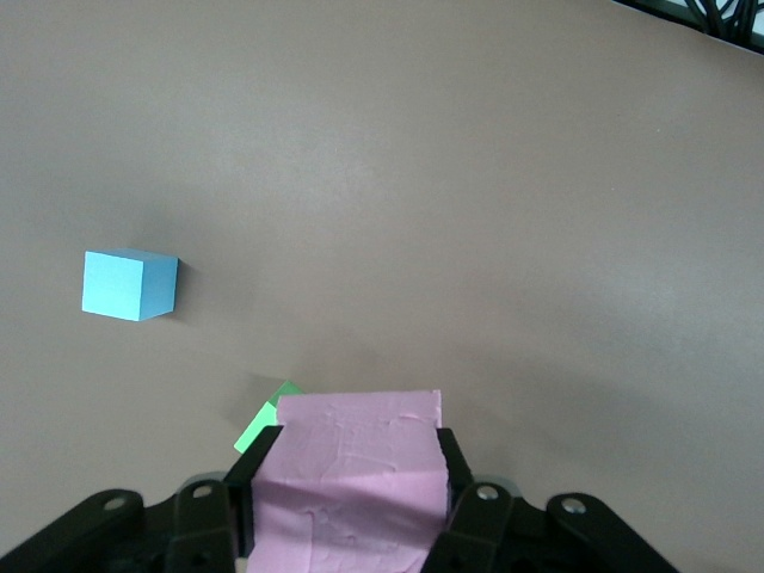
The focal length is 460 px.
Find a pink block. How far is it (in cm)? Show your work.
Pixel: (349, 479)
Opposite edges: (252, 482), (448, 482)
Size in the image = 448 − 252 = 196 px
True size ≈ 5.5 cm
Depth = focal length × true size ÷ size in the image = 460 × 5.5 ÷ 196 = 12.9 cm
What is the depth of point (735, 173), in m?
0.423
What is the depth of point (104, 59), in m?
0.468
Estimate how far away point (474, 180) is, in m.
0.448
